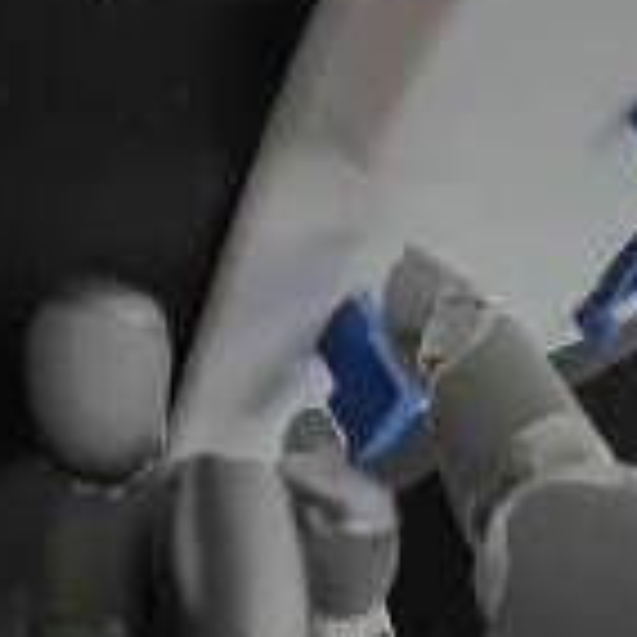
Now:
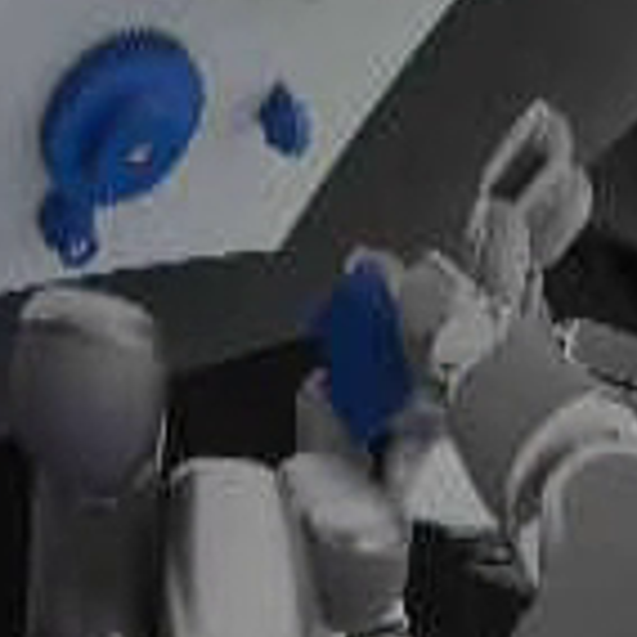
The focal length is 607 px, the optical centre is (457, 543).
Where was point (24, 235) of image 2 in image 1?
[561, 318]
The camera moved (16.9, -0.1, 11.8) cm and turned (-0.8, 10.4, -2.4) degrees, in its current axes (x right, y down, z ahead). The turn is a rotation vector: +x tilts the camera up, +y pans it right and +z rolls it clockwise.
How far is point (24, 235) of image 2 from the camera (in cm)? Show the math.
In image 1: (561, 318)
Lens distortion: too large to triangulate
Estimated depth ≈ 18.8 cm
